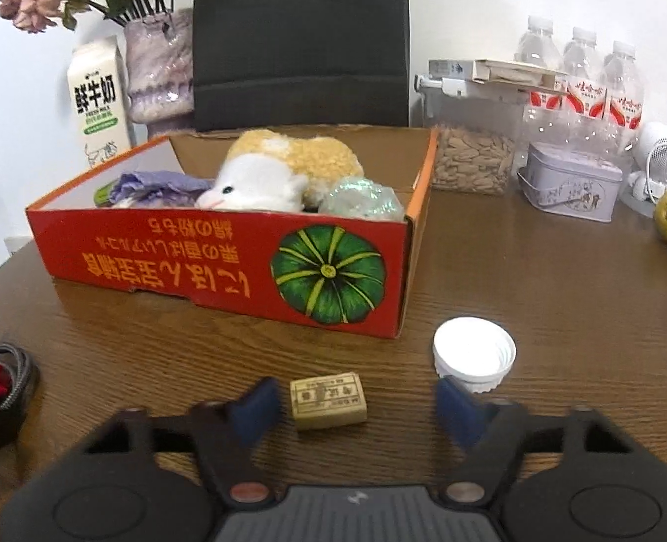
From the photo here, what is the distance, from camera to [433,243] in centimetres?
28.2

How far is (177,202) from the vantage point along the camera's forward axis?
10.84 inches

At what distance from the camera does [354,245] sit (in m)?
0.165

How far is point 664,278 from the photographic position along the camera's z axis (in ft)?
0.759

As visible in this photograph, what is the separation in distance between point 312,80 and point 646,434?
0.411m

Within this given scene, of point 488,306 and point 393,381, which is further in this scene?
point 488,306

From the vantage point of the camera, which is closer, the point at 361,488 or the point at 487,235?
the point at 361,488

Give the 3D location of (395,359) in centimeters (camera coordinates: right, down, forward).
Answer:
(3.1, 4.5, 18.0)

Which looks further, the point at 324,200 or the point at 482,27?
the point at 482,27

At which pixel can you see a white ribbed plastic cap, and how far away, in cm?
(474, 354), 15.9 cm

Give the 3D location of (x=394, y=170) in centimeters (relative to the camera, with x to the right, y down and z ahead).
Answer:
(6.1, -10.3, 36.3)

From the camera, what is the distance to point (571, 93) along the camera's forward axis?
33.5 centimetres

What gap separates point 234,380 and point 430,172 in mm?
163

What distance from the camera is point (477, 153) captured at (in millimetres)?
352

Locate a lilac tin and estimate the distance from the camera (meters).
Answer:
[575,186], 0.313 meters

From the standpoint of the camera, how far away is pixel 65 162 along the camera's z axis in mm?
627

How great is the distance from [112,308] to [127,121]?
0.317 meters

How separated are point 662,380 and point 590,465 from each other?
0.571ft

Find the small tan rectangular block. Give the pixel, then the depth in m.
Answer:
(328, 401), 0.146 m

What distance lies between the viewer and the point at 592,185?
0.310 m
